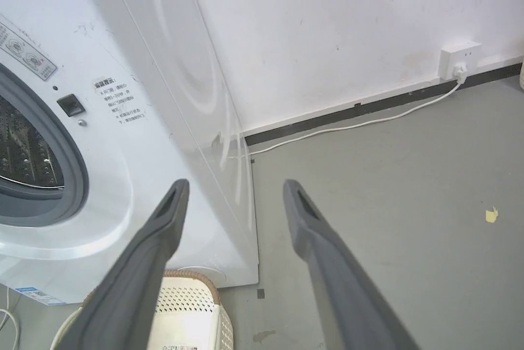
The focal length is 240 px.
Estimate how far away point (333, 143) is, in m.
0.77
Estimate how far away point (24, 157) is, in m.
0.50
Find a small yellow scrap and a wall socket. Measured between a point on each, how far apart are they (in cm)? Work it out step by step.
Small yellow scrap: at (490, 214), depth ≈ 46.7 cm
Wall socket: at (465, 52), depth ≈ 64.7 cm
Gap in the image plane ≈ 45.0 cm
Depth gap = 64.7 - 46.7 = 18.0 cm
Distance = √(gap in the image plane² + depth gap²) = √(45.0² + 18.0²) = 48.5 cm
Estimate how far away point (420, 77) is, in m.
0.73
